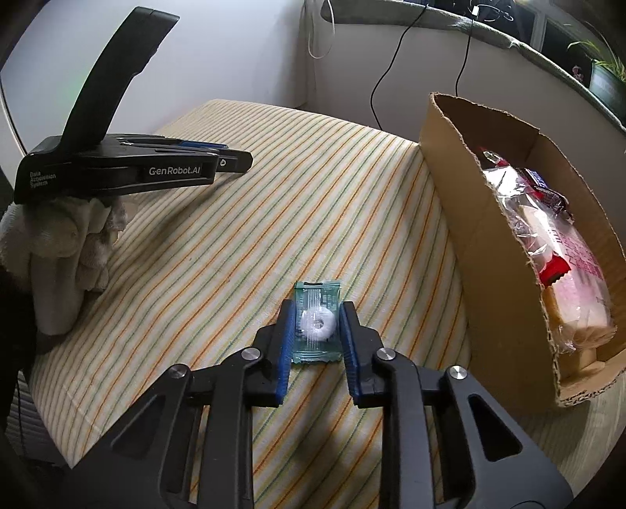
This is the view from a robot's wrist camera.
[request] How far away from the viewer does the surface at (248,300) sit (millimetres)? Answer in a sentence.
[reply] The depth of the surface at (248,300) is 129 millimetres.
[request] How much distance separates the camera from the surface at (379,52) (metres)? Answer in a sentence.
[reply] The estimated depth of the surface at (379,52) from the camera is 0.379 metres.
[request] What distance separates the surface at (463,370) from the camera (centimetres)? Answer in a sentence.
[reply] Relative to the camera, the surface at (463,370) sits at a depth of 6.2 centimetres.
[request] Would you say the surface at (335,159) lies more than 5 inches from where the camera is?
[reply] yes
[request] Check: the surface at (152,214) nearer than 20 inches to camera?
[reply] yes
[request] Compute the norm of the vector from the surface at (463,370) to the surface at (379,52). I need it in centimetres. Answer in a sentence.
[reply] In the real scene, the surface at (463,370) and the surface at (379,52) are separated by 56.6 centimetres, point to point.
